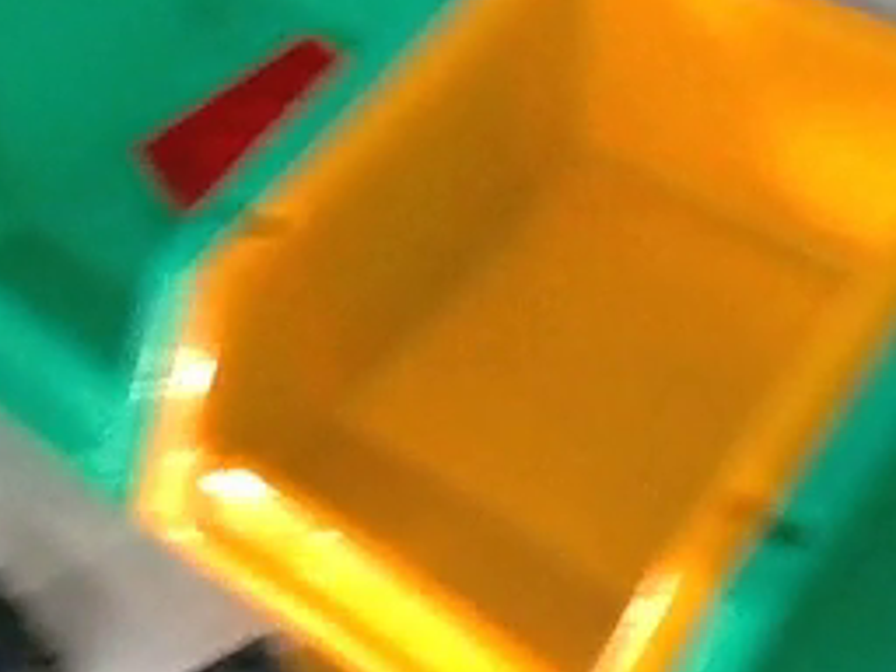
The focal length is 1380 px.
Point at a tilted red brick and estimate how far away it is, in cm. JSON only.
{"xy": [239, 120], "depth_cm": 38.8}
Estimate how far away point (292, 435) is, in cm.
34.3
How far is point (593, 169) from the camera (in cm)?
38.5
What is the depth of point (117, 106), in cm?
41.6
